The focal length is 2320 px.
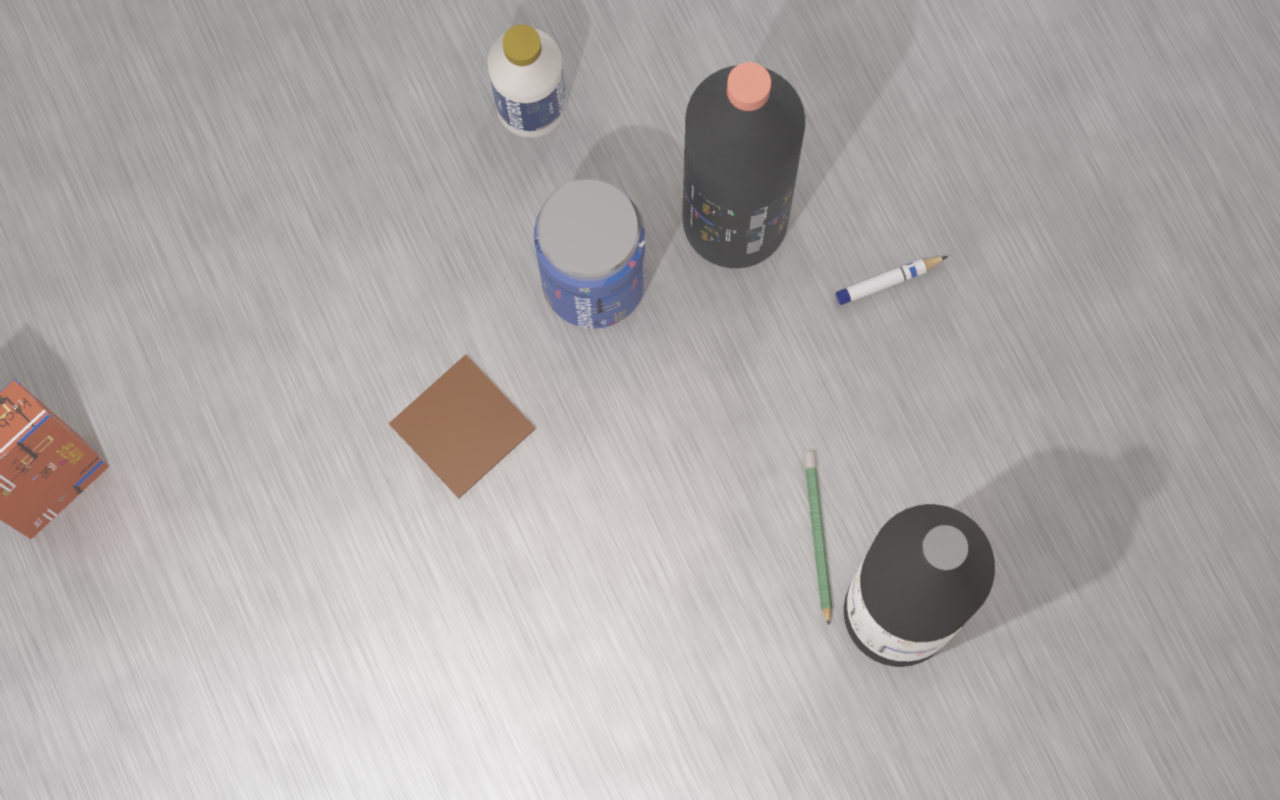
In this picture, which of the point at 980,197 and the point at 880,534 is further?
the point at 980,197

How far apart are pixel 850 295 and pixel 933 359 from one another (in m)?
0.09

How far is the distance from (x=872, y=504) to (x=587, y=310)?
27.7 cm

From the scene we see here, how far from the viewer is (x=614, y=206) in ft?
5.81

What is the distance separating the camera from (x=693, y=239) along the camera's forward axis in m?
1.89

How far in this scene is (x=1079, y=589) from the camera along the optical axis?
6.067ft

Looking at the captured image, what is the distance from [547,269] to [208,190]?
333 mm

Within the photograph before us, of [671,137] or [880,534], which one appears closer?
[880,534]

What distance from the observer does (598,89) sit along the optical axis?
1.95m

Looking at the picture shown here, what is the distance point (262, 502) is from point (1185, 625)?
743 millimetres

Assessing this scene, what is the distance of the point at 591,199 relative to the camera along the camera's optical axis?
1.77m

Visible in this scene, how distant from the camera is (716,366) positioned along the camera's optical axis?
6.211ft

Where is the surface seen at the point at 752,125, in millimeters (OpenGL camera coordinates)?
(80, 195, -1647)

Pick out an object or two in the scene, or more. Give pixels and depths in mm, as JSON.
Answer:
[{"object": "tile", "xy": [462, 426], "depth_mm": 1878}]

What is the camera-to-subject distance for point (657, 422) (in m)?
1.88

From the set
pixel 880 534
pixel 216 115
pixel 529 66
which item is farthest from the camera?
pixel 216 115

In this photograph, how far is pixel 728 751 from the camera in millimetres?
1823

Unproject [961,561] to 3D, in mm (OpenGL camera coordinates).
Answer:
(213, -107, -1541)
